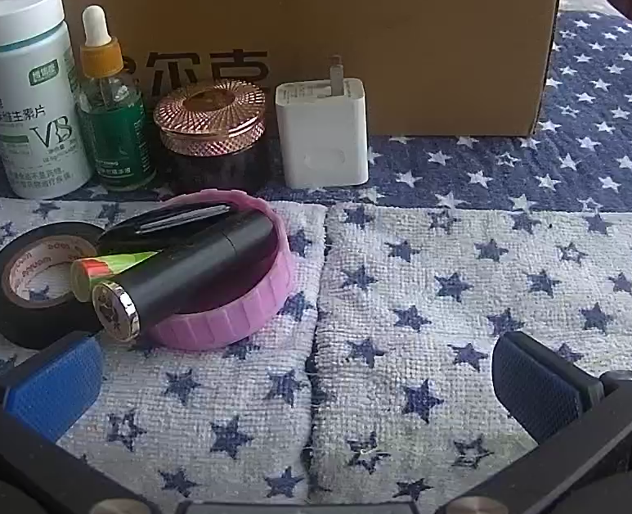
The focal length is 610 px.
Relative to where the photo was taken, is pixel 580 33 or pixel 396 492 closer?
pixel 396 492

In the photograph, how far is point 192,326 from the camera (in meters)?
0.218

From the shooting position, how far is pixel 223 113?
0.910 feet

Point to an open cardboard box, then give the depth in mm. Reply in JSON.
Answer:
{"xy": [329, 26], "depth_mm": 288}

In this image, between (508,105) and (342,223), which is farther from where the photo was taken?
(508,105)

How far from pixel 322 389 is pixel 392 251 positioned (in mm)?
76

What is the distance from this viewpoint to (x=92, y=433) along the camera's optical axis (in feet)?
0.668

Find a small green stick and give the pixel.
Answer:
(117, 268)

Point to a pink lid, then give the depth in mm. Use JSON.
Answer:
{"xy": [244, 304], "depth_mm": 221}

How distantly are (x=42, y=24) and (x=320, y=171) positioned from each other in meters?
0.152

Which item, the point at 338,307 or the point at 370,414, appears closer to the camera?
the point at 370,414

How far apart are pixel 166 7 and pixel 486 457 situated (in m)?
0.250

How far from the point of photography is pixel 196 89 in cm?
29.7

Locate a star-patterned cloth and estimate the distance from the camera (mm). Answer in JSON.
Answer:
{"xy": [549, 289], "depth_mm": 241}

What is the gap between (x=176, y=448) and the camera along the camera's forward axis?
20.2cm

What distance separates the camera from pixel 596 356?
216 millimetres

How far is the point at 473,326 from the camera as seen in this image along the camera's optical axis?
234 millimetres

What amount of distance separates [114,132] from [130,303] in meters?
0.125

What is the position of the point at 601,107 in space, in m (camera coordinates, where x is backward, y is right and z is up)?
(-0.360, 0.187, 0.093)

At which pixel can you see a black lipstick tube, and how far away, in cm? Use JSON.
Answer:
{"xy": [181, 279], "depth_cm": 21.1}

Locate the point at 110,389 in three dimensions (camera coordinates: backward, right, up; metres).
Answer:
(-0.215, -0.075, -0.050)

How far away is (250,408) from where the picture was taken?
0.687 ft
